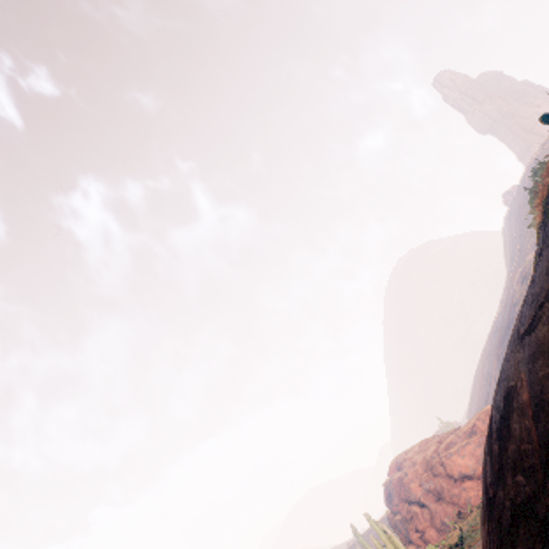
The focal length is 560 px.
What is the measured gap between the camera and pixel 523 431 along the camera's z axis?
410 centimetres

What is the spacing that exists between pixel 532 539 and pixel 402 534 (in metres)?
35.7

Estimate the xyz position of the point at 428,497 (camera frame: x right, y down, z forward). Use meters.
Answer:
(8.71, 12.88, 34.76)

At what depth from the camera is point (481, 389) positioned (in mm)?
78776

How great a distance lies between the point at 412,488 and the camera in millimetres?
35488

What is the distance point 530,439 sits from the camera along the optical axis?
399 cm

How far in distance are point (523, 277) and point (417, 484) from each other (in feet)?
144

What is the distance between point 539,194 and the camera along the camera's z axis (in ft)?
16.4

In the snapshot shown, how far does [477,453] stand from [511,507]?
32.0 meters

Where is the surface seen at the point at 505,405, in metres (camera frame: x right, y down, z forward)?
(1.69, 0.96, 4.47)

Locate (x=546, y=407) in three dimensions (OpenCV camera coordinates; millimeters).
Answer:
(1715, 838, 3886)

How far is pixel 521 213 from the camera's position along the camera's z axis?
83478 millimetres

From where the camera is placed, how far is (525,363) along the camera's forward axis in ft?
14.1

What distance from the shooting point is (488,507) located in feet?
14.7

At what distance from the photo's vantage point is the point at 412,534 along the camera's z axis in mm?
35015
